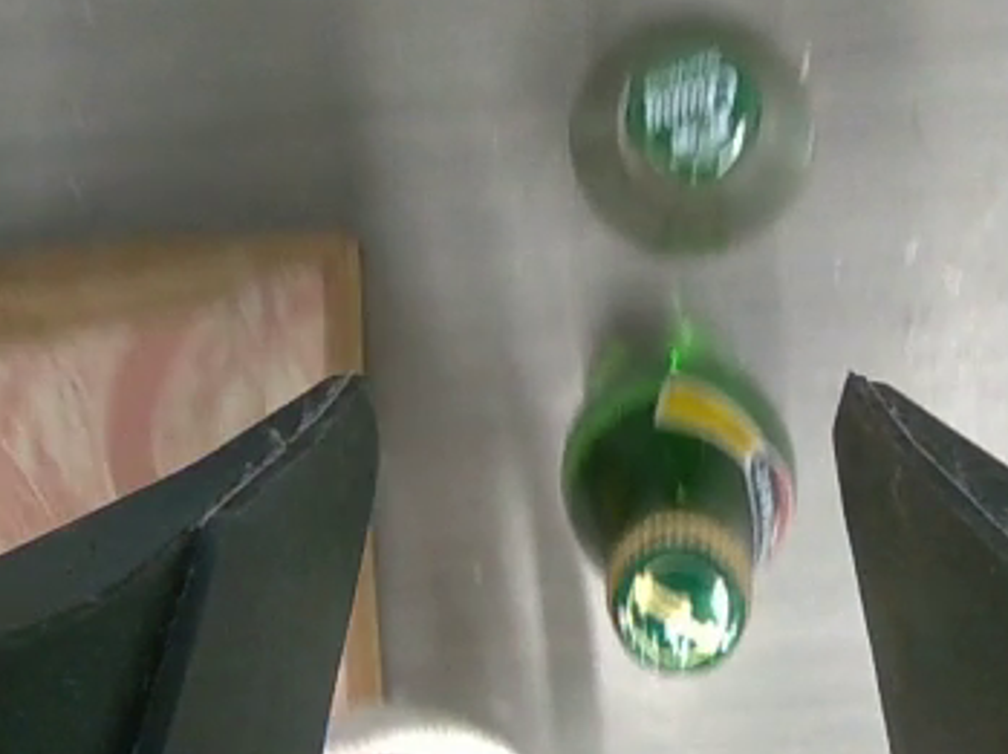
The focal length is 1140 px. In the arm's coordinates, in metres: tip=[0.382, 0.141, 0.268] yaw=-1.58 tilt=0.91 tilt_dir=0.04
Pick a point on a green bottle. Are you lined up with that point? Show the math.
Green bottle: pixel (677, 449)
Spot straight below the gripper: (659, 344)
Offset right in the picture ≈ 0.008 m
Offset up in the picture ≈ -0.021 m
Picture right, in the arm's axes = (cos(yaw), sin(yaw)) = (cos(-1.58), sin(-1.58)) = (-0.009, -1.000)
Picture up, in the arm's axes = (-sin(yaw), cos(yaw)) = (1.000, -0.009)
Move = offset right × picture right + offset up × picture up = 0.008 × (-0.009, -1.000) + (-0.021) × (1.000, -0.009) = (-0.021, -0.008) m
Goal = tip + move = (0.382, 0.141) + (-0.021, -0.008) = (0.361, 0.133) m
Distance to move = √((-0.021)² + (-0.008)²) = 0.022 m
Lined up (within 0.02 m)? 0.022 ≥ 0.02, so no
